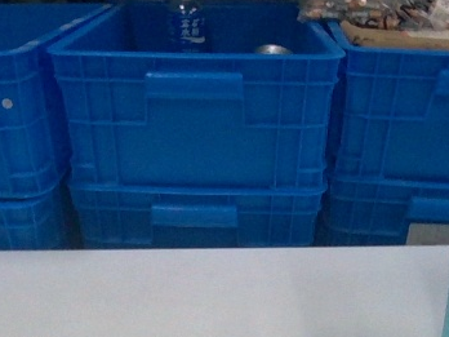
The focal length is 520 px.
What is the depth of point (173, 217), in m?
0.627
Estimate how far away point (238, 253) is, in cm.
59.5
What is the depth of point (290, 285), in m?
0.544
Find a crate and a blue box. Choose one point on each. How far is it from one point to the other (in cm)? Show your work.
Crate: pixel (223, 118), depth ≈ 57.6 cm
Blue box: pixel (422, 115), depth ≈ 60.9 cm
Offset in the image plane ≈ 23.2 cm
Depth offset = 60.9 - 57.6 = 3.3 cm
Straight-line distance = sqrt(offset in the image plane^2 + depth offset^2) = sqrt(23.2^2 + 3.3^2) = 23.4 cm
